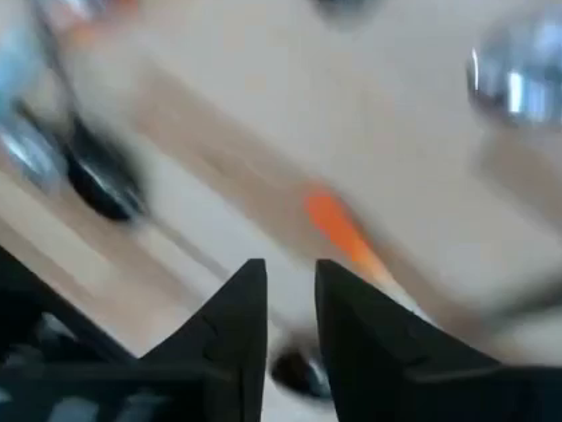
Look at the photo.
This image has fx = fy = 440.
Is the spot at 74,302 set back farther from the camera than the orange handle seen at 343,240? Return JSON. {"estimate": true}
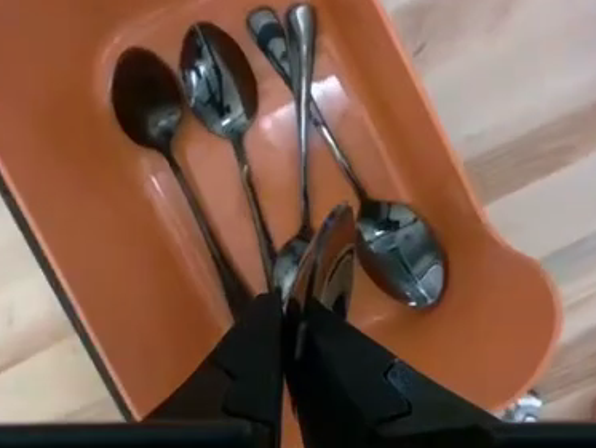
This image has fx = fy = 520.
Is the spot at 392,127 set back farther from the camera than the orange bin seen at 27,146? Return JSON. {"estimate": true}
